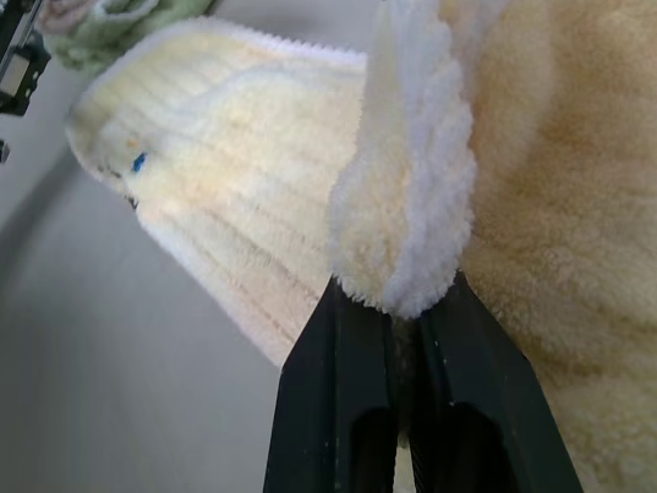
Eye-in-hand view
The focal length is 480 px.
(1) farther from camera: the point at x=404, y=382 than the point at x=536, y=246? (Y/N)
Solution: N
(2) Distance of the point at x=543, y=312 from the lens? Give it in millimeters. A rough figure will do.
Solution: approx. 86 millimeters
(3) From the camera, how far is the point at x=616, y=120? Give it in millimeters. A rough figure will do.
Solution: approx. 96 millimeters
